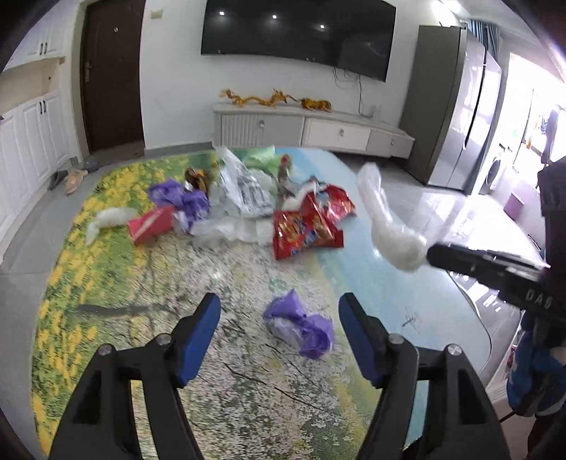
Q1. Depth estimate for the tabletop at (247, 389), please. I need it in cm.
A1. 14.6

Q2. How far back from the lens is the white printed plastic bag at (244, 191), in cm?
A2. 30.4

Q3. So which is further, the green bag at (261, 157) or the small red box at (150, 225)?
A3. green bag

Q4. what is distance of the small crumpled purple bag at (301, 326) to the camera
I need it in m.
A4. 0.165

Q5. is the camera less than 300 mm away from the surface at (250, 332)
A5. Yes.

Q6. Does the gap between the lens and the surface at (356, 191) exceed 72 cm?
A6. No.

